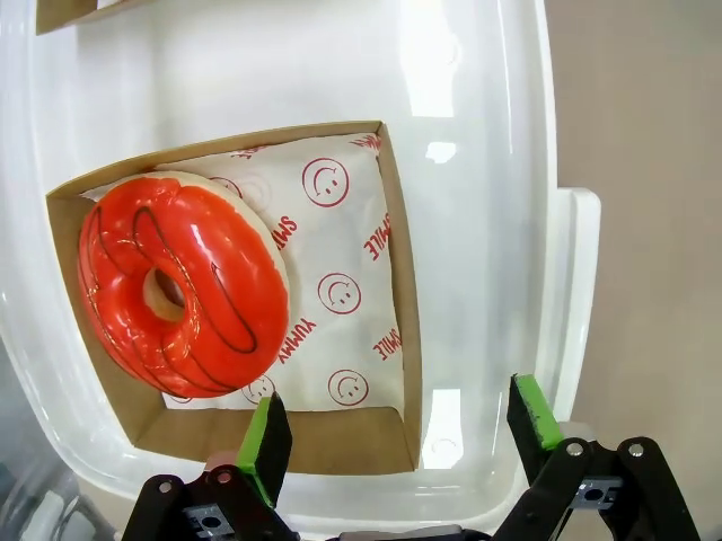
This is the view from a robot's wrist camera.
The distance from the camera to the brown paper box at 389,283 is 157 mm.
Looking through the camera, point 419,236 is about 150 mm away.
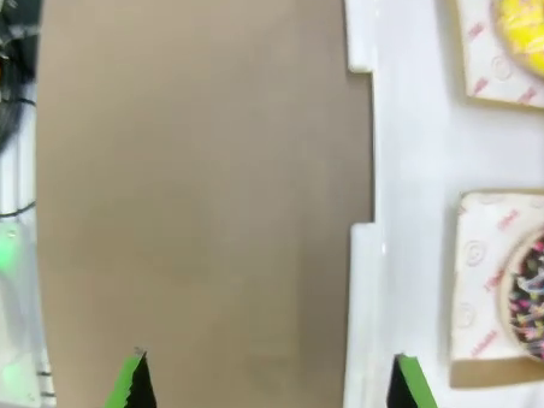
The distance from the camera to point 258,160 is 299 mm.
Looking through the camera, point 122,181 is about 305 mm away.
